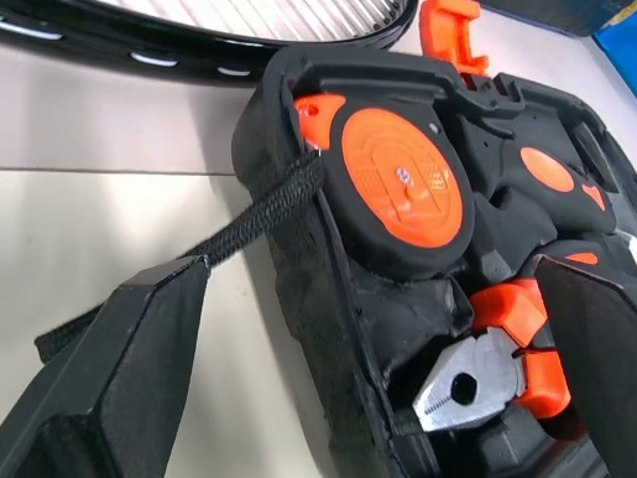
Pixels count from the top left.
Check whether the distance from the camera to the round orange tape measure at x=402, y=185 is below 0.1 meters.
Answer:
No
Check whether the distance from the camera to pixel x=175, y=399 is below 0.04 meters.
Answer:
No
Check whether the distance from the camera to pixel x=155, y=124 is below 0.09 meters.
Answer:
No
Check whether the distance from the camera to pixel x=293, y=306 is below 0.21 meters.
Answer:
Yes
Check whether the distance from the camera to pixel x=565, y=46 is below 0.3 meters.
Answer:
No
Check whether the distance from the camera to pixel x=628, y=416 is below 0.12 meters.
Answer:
Yes
